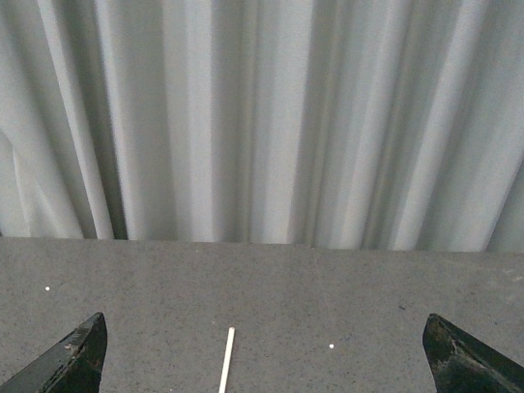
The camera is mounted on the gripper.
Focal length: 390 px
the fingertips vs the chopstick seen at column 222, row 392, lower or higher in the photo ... higher
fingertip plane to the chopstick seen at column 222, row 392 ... 0.200 meters
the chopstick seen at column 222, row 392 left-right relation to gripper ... left
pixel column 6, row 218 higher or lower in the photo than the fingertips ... higher
